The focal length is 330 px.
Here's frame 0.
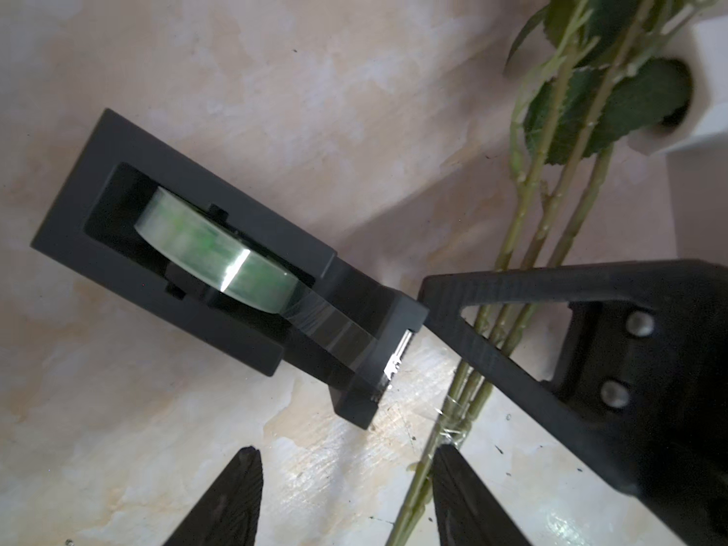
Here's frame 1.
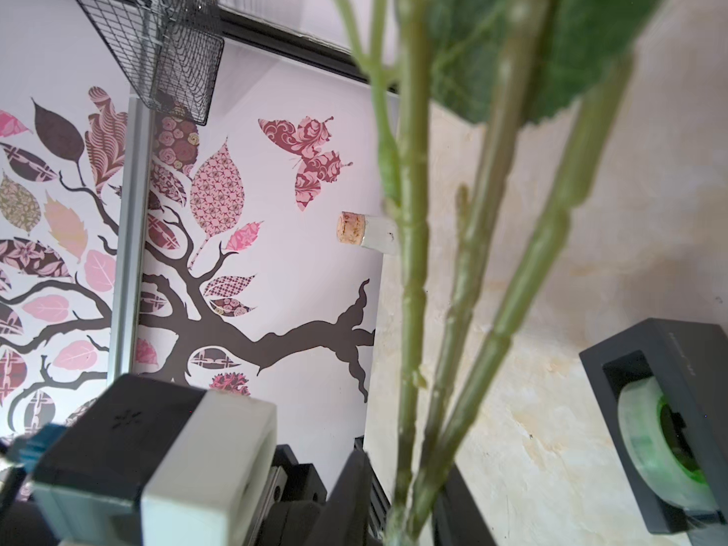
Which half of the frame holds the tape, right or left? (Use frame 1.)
right

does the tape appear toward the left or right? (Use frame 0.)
left

